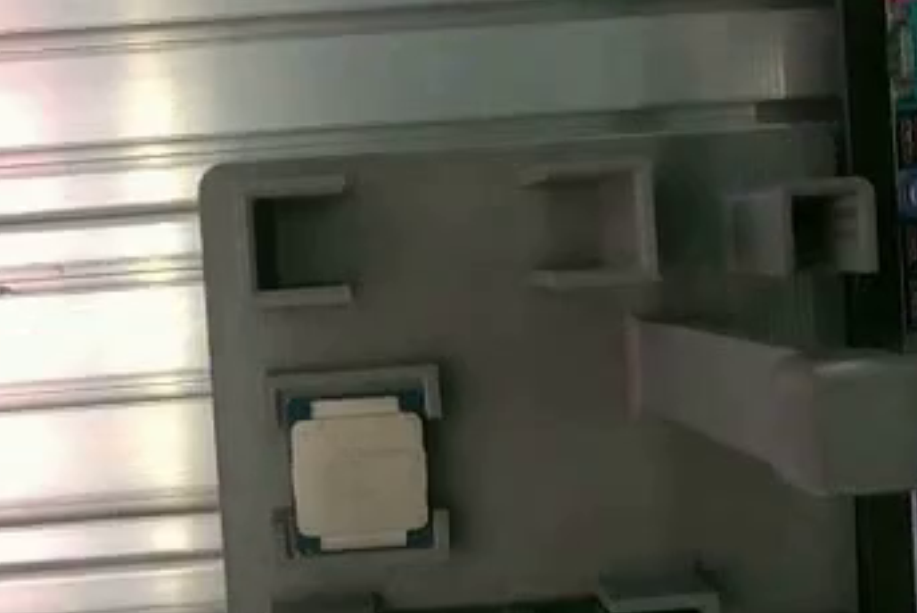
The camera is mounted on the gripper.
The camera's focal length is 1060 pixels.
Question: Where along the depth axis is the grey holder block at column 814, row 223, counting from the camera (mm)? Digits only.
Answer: 342

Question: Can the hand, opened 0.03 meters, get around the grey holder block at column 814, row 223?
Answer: No.

